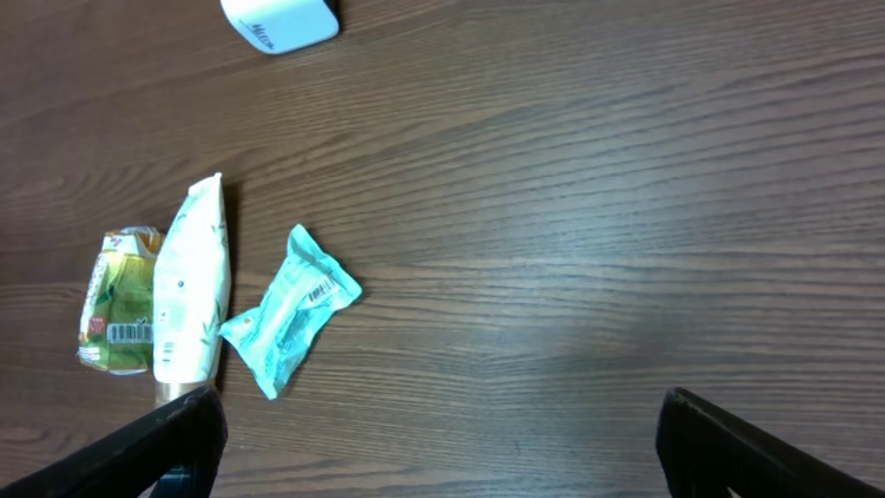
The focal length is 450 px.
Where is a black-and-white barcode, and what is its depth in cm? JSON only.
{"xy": [125, 332], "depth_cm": 40.8}
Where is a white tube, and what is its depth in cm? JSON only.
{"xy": [191, 270], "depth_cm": 40.0}
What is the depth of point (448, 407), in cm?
35.5
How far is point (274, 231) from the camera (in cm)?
42.0
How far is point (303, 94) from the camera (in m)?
0.424
